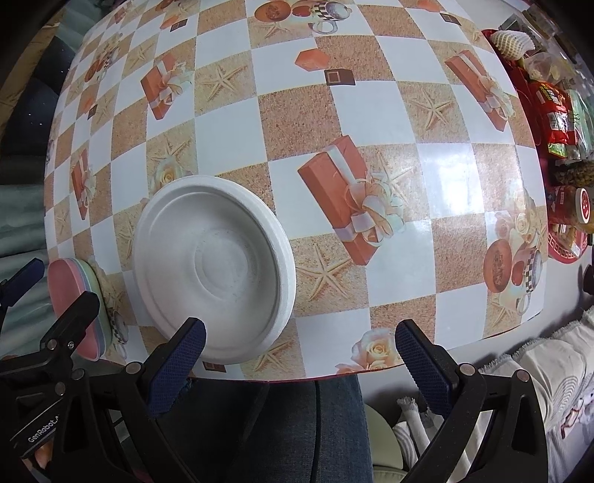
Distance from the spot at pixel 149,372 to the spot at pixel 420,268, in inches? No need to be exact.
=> 8 in
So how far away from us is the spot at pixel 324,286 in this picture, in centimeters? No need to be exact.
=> 18 cm
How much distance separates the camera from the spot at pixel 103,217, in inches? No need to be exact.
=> 8 in
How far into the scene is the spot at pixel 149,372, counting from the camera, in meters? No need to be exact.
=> 0.06 m
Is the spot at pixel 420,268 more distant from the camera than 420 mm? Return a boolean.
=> False
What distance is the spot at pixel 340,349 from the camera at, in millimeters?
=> 190 mm
